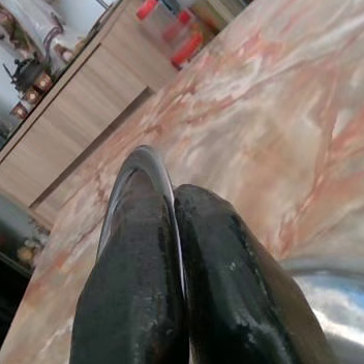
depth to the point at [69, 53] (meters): 1.214
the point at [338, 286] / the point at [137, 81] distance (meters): 0.833
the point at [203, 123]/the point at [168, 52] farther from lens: point at [168, 52]
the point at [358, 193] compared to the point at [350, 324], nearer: point at [350, 324]
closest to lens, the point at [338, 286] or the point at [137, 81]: point at [338, 286]
